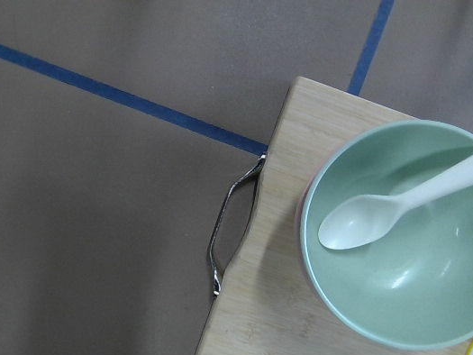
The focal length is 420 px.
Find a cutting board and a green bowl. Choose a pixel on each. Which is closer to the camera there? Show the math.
Cutting board: at (272, 342), depth ≈ 31.9 cm
Green bowl: at (414, 290), depth ≈ 28.6 cm
Compare the depths: 28.6 < 31.9
Answer: green bowl
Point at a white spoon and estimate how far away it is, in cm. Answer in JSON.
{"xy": [364, 218], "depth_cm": 28.2}
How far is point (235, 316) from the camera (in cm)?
31.7
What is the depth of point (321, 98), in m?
0.311
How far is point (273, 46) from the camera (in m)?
0.322
